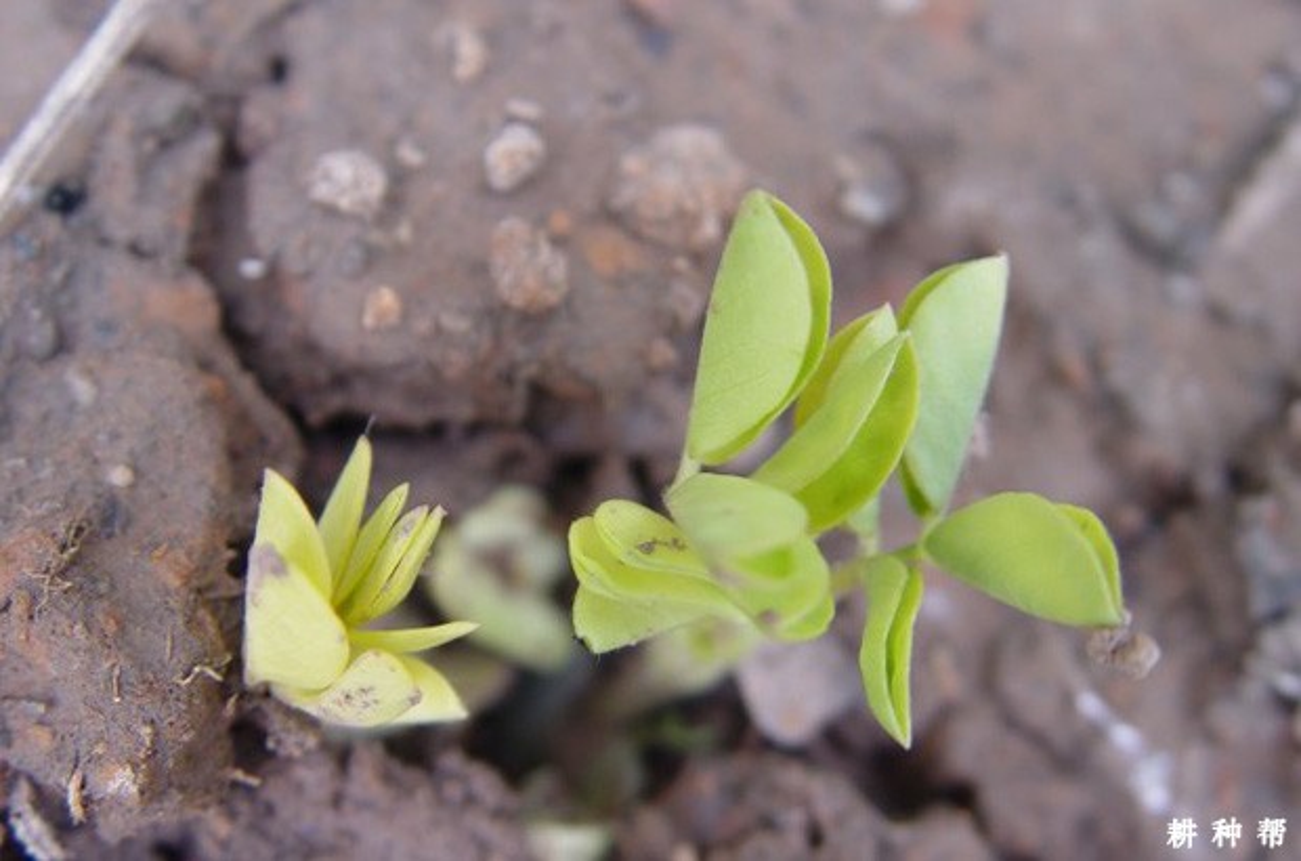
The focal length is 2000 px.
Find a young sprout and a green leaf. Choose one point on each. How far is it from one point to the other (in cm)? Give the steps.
Young sprout: at (834, 473), depth ≈ 13.1 cm
Green leaf: at (758, 328), depth ≈ 12.8 cm
Difference across the image ≈ 1.1 cm
Depth difference = 13.1 − 12.8 = 0.3 cm
Straight-line distance = √(difference across the image² + depth difference²) = √(1.1² + 0.3²) = 1.1 cm
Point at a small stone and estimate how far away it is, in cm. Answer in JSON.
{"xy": [678, 187], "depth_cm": 16.2}
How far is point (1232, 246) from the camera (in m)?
0.189
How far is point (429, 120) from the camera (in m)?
0.161
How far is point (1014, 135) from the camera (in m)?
0.188
